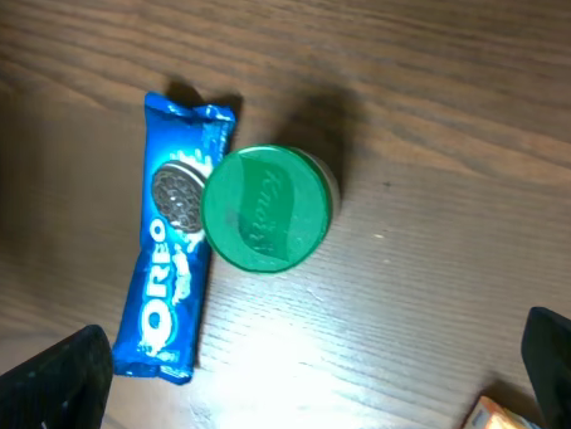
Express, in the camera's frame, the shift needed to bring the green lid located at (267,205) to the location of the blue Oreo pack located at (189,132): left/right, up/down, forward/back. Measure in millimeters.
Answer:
57 left, 47 up and 63 forward
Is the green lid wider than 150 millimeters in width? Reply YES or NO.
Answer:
NO.
